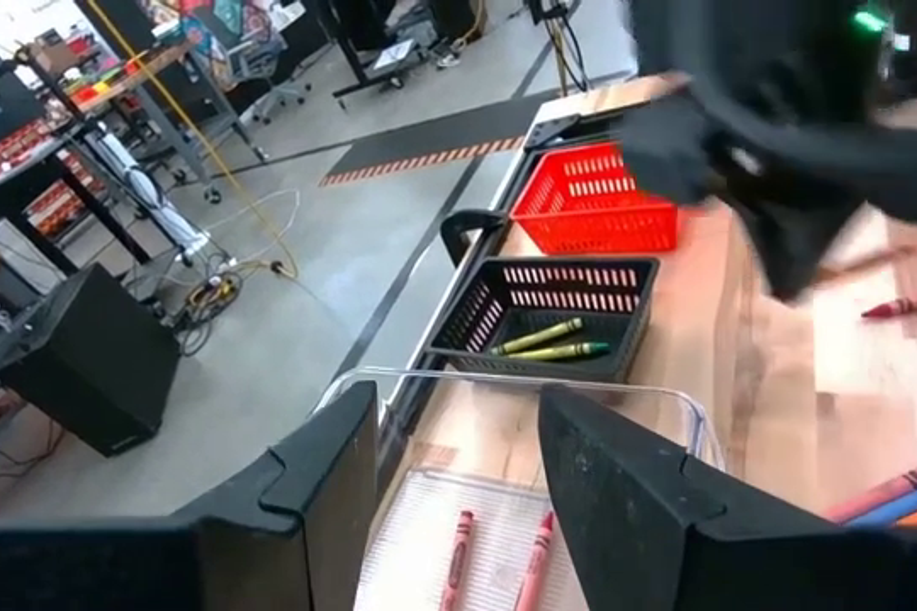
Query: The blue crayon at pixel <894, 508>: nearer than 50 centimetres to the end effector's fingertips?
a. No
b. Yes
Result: b. Yes
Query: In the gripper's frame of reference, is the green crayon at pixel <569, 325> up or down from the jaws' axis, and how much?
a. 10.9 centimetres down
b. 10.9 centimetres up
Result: a. 10.9 centimetres down
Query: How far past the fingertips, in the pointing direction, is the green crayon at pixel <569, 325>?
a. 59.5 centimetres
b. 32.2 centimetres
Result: b. 32.2 centimetres
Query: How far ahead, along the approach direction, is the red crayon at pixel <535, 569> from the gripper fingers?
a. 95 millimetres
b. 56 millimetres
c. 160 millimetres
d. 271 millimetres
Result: c. 160 millimetres
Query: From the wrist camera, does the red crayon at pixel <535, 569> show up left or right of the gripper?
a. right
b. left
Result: a. right
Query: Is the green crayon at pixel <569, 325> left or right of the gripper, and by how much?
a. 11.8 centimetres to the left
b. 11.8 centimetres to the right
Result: b. 11.8 centimetres to the right
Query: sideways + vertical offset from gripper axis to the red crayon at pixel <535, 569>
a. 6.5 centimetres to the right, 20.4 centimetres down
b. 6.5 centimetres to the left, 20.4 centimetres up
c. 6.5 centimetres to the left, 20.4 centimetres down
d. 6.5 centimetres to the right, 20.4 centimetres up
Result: a. 6.5 centimetres to the right, 20.4 centimetres down
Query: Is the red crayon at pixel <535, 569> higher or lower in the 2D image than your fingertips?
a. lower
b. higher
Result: a. lower
